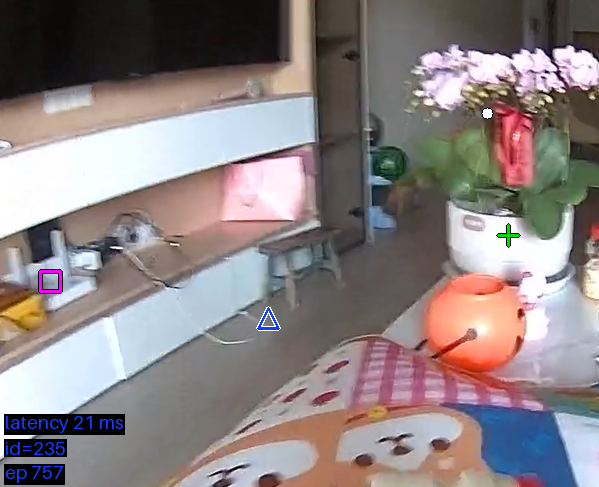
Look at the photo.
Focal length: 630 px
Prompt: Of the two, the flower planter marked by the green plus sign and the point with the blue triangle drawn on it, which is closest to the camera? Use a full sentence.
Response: Of the flower planter marked by the green plus sign and the point with the blue triangle drawn on it, the lower depth value goes to the flower planter marked by the green plus sign.

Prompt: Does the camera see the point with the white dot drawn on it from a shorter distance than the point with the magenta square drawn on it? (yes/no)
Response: yes

